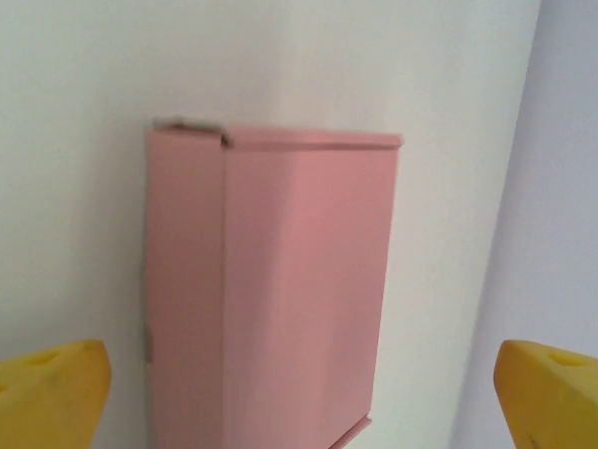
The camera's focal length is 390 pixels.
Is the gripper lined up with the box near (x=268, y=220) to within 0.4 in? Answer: no
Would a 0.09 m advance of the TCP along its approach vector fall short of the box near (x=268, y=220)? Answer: no
